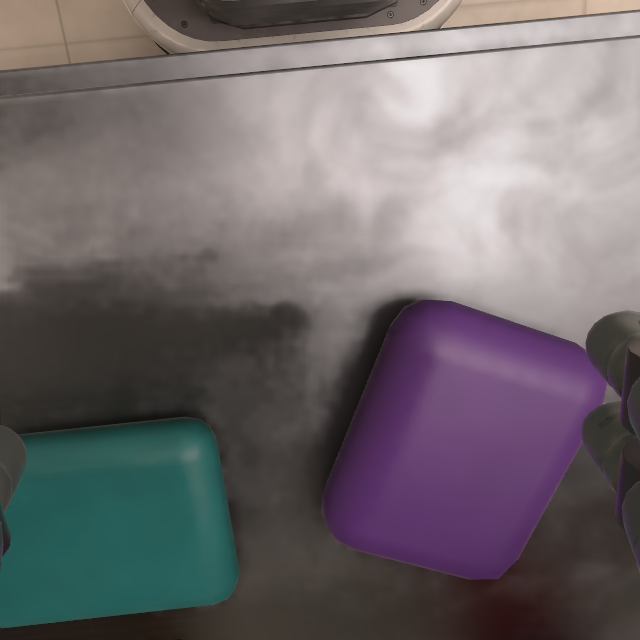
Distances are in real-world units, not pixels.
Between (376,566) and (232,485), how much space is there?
4.34 inches

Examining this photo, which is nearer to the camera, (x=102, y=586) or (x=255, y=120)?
(x=255, y=120)

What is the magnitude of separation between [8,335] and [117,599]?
15.9 cm

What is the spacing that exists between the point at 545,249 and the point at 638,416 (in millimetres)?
213

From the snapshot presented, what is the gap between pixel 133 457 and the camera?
27.5 centimetres

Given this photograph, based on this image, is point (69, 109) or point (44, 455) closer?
point (69, 109)

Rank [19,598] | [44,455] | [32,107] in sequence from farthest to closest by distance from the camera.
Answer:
[19,598], [44,455], [32,107]

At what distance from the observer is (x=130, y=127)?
0.257m

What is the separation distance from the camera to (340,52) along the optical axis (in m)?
0.299

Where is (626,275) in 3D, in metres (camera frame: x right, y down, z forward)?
(0.168, -0.024, 0.292)

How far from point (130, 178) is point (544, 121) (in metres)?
0.208

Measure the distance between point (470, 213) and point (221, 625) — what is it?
0.306 metres

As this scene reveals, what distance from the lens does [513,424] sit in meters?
0.260

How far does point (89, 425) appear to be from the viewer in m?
0.304

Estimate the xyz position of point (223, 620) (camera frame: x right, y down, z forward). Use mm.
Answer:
(-64, 199, 352)

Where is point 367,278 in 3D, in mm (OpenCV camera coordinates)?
(26, -22, 286)

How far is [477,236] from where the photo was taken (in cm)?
28.1

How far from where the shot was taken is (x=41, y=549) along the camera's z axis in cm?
28.7

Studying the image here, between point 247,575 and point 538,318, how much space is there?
0.789ft

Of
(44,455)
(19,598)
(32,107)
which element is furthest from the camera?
(19,598)

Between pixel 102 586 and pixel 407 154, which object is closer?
pixel 407 154

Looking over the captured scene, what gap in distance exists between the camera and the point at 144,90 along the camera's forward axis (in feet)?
0.828

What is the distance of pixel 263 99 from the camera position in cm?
25.6
